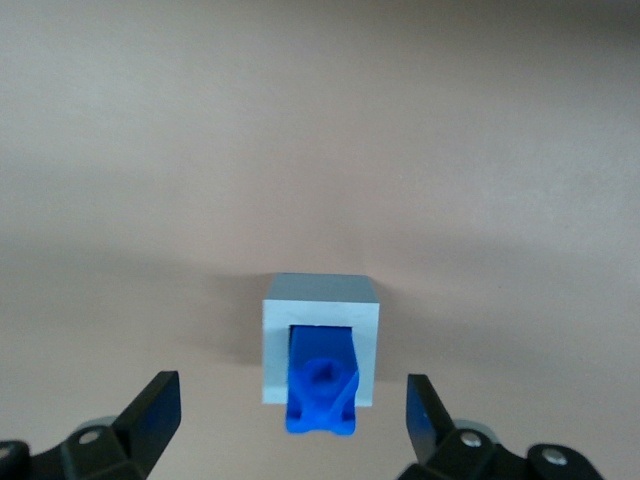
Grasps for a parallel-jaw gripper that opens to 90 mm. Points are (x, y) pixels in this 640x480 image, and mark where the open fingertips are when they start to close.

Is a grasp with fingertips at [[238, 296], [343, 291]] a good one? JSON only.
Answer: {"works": false, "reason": "slips"}

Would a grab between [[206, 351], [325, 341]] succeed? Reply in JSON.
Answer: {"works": false, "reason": "slips"}

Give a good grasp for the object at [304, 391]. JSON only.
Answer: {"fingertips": [[261, 378], [382, 374]]}

